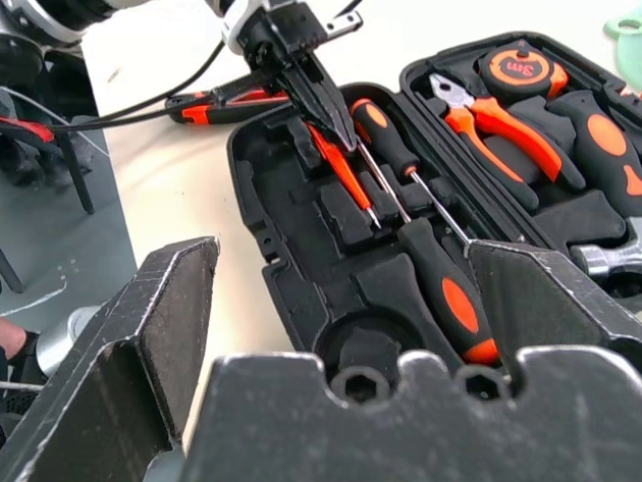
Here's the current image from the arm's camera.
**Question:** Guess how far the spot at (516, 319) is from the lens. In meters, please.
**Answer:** 0.082 m

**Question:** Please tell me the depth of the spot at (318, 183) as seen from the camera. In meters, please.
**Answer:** 0.304 m

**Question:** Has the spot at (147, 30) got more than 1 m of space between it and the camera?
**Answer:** no

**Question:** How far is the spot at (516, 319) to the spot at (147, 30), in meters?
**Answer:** 0.564 m

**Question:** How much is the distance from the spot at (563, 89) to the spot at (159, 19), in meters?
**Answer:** 0.473 m

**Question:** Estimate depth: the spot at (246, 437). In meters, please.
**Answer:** 0.041 m

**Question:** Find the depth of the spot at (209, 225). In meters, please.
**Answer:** 0.304 m

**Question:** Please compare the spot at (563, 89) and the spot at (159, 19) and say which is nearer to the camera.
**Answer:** the spot at (563, 89)

